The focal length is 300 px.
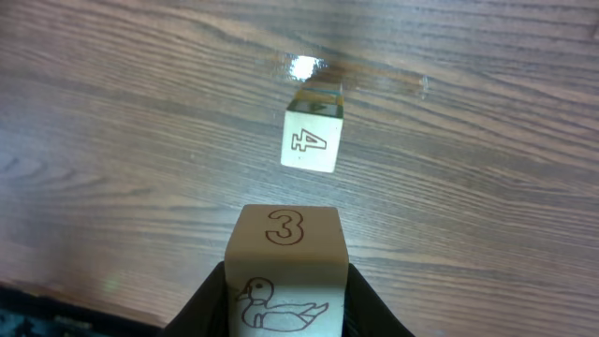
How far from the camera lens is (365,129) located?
24.1cm

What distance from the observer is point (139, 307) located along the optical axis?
372 millimetres

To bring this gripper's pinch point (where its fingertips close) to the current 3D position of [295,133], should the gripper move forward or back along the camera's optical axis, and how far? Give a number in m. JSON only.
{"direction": "forward", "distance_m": 0.059}

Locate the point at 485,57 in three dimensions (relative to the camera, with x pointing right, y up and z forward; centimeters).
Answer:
(13.0, 7.6, 20.8)

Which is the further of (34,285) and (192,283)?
(34,285)

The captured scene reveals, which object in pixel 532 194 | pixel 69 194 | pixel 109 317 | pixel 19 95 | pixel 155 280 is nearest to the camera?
pixel 532 194

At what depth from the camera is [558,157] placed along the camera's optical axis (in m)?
0.228

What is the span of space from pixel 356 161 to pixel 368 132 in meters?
0.027

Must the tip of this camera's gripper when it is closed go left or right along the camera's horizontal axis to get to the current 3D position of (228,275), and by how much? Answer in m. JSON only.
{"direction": "left", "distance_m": 0.017}

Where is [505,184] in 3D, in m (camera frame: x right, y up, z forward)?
(0.168, -0.014, 0.242)

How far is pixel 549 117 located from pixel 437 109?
0.257ft

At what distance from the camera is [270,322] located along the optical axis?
0.078 meters

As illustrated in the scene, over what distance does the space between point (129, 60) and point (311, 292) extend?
0.820ft

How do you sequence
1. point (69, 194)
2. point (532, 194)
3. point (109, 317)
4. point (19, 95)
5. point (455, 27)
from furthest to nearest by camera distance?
point (109, 317), point (69, 194), point (19, 95), point (532, 194), point (455, 27)

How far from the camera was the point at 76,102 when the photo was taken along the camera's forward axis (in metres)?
0.269

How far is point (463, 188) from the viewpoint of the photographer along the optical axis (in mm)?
249

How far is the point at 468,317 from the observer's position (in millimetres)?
303

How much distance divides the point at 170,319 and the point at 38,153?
9.39 inches

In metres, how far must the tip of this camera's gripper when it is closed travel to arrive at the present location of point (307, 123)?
0.080

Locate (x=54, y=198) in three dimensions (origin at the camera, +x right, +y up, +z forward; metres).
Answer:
(-0.258, -0.034, 0.321)

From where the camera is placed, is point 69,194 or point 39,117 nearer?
point 39,117

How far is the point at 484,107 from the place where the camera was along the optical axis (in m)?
0.221

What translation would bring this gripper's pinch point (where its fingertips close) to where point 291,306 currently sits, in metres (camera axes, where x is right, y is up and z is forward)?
(-0.001, -0.001, -0.018)

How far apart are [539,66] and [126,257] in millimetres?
420

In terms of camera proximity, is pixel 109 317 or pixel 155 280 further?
pixel 109 317

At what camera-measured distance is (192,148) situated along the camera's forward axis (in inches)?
10.65

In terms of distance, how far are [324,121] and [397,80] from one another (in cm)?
10.4
